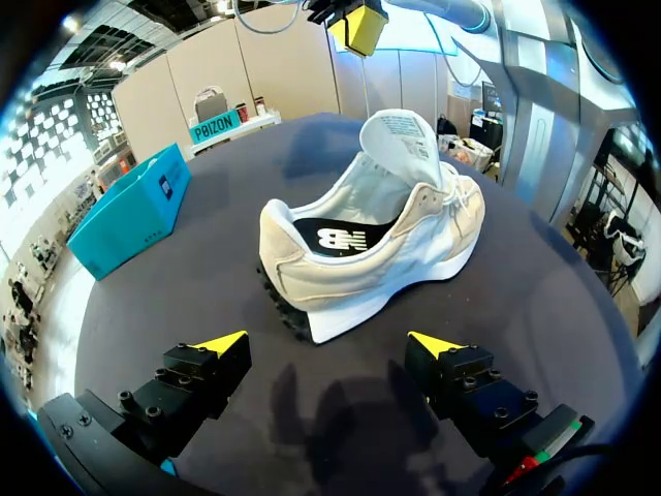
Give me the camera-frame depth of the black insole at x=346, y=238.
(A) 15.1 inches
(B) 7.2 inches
B
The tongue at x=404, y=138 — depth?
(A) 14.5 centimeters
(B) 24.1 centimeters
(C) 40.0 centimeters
A
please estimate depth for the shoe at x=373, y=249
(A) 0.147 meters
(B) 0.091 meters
A
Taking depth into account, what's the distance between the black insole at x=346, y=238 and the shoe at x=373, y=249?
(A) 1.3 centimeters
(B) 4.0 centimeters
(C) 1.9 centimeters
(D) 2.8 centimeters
B
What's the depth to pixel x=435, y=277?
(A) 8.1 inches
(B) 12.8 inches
A
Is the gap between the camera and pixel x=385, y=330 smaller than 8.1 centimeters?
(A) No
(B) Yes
A
